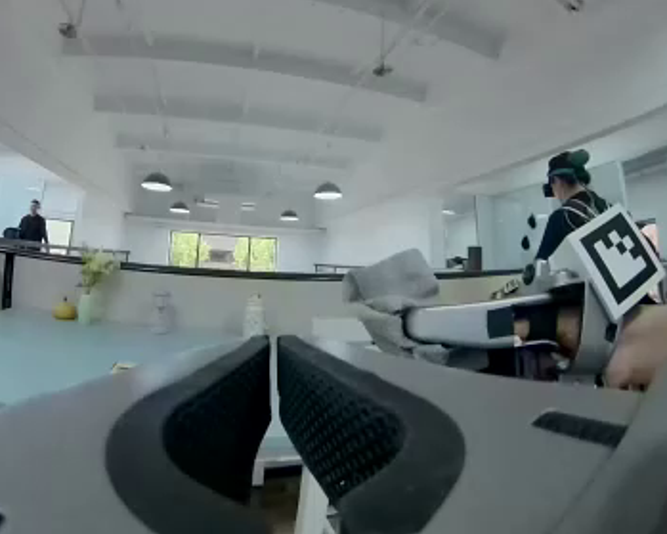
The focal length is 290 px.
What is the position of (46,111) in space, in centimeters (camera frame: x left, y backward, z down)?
(347.9, -209.6, -176.5)

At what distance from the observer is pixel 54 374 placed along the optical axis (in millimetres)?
477

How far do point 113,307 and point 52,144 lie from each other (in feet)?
11.537

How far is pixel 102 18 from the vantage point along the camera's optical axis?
5.691 feet

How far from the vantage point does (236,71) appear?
3.137 m

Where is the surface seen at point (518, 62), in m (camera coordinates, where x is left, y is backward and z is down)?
(-2.342, -2.719, -2.234)

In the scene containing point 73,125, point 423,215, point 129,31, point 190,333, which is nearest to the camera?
point 190,333

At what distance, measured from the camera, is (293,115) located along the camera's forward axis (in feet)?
14.684

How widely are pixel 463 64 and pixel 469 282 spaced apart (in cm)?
314.3

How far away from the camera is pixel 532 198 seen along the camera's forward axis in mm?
4430

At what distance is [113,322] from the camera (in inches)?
38.50

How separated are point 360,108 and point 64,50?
4443mm

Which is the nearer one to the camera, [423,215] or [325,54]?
[325,54]

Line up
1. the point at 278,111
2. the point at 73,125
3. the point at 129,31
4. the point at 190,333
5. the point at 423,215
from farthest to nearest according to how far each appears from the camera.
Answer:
the point at 423,215 → the point at 278,111 → the point at 73,125 → the point at 129,31 → the point at 190,333

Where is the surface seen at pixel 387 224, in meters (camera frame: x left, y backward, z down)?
(-1.011, -5.457, -0.765)

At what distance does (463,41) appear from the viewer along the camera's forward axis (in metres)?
2.577

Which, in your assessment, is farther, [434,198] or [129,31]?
[434,198]

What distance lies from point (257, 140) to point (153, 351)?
5.048 metres

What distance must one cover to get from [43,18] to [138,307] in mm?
3443

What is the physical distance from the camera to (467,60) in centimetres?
304.7

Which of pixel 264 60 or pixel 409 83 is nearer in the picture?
pixel 264 60

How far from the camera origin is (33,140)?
6.653ft

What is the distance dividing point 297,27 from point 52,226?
198.74 inches
